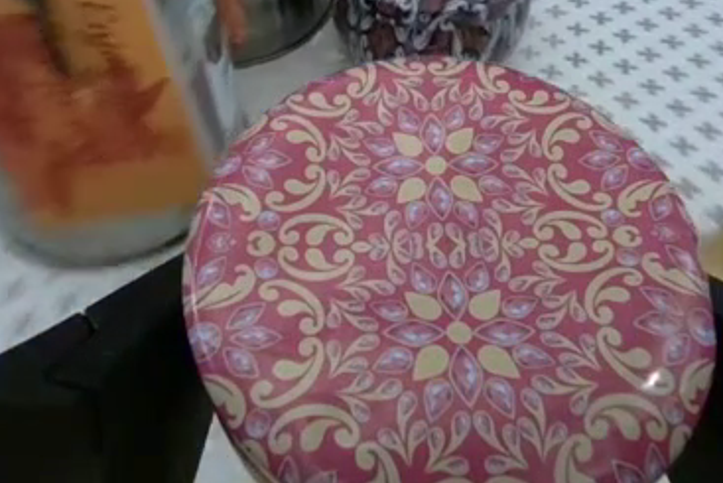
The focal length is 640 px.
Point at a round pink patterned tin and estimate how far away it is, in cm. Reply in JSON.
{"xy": [452, 267], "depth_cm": 7.1}
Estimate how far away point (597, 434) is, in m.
0.06
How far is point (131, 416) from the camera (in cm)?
6.5
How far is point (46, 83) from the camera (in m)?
0.11
